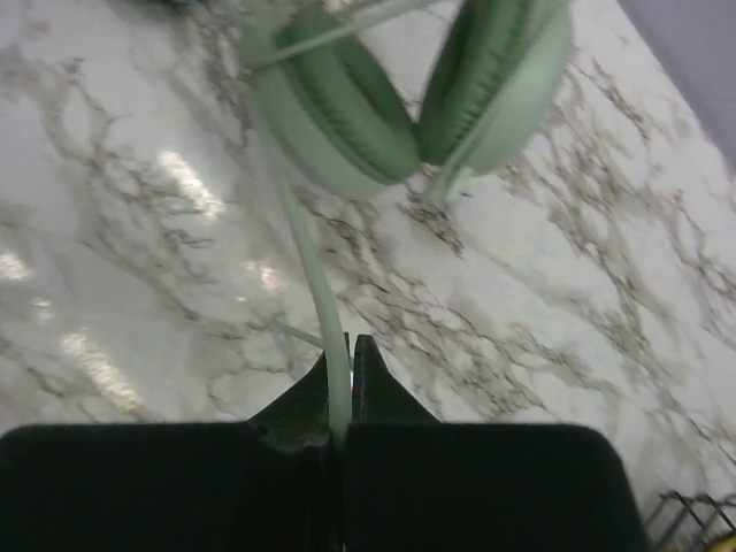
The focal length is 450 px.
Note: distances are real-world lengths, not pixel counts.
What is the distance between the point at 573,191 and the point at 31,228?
455 mm

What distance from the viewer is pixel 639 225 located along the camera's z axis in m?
0.448

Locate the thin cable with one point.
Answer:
[308, 259]

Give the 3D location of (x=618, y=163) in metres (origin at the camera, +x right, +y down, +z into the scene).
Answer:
(0.249, -0.115, 0.451)

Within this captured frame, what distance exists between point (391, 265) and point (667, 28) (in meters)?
0.395

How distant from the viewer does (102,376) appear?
1.043ft

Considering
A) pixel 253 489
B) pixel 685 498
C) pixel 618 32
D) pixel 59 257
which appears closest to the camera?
pixel 253 489

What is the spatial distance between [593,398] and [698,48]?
14.60 inches

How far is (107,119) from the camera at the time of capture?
13.38 inches

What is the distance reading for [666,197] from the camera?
1.513ft

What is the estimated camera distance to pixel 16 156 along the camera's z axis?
1.056 ft

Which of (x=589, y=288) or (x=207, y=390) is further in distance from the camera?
(x=589, y=288)

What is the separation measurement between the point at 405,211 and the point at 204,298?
0.178 metres

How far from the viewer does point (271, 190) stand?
14.30 inches

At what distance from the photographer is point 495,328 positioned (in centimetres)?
39.5

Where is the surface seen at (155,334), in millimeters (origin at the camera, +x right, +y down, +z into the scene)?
(-158, 41, 330)

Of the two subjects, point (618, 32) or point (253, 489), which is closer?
point (253, 489)

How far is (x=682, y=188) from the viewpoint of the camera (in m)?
0.468
